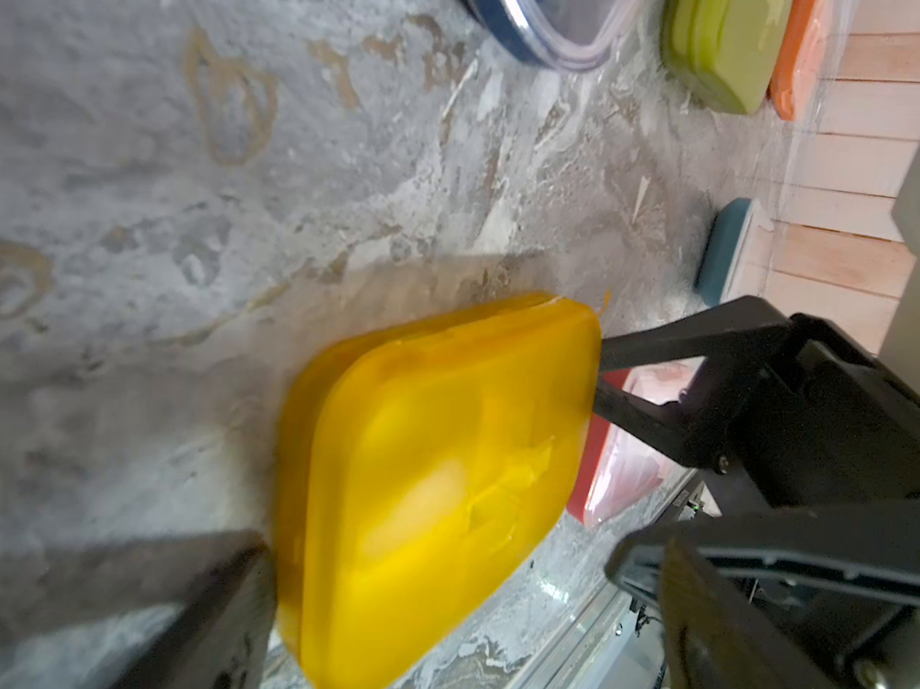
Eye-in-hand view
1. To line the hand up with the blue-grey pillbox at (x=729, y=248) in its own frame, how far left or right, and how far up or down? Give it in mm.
Right 158 mm, then down 25 mm.
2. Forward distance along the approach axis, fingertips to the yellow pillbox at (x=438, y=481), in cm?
0.9 cm.
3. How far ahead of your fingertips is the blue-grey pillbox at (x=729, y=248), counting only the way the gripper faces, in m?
0.209 m.
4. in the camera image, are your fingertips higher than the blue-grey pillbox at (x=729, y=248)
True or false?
False.
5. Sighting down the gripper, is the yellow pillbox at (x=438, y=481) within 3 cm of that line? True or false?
True.
